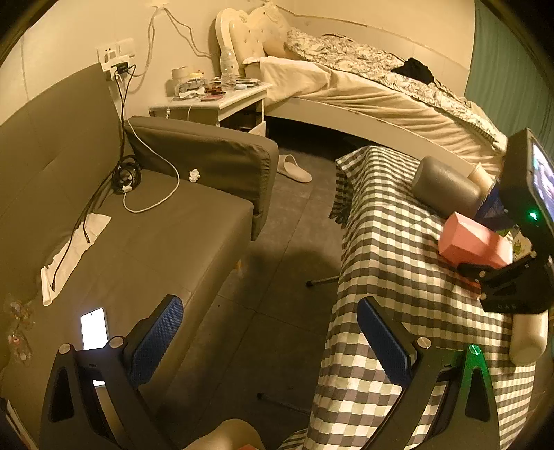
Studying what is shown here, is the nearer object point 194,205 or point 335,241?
point 194,205

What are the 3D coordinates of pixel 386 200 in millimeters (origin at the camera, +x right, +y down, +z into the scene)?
(153, -48, 245)

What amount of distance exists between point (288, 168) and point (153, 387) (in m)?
1.103

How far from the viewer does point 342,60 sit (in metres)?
0.888

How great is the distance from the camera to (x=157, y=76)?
2.173ft

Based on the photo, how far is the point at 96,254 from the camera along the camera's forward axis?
0.416m

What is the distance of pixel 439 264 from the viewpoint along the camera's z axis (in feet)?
0.613

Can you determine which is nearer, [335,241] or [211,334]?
[211,334]

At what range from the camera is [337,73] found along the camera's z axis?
830mm

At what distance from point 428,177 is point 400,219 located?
78mm

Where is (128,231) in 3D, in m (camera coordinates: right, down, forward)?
(-0.363, -0.016, 0.466)

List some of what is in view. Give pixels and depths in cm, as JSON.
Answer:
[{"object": "bed", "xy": [364, 90], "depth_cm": 82.4}, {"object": "grey sofa", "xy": [145, 222], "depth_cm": 48.7}]

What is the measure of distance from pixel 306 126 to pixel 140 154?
113.6 cm

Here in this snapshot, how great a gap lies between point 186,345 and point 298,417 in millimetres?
417

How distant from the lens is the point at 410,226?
0.728 feet

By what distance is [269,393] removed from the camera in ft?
1.710

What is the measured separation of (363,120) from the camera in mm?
918

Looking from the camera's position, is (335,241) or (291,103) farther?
(291,103)
